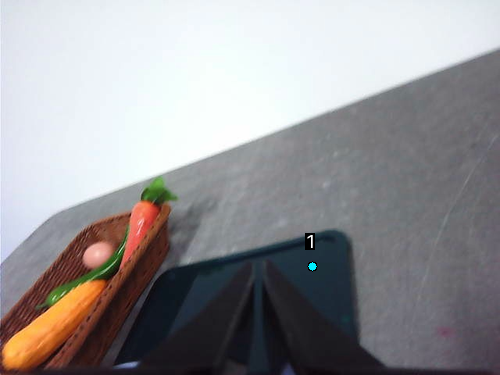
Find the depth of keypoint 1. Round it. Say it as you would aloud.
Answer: Thirty-eight centimetres
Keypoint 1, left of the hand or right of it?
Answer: Right
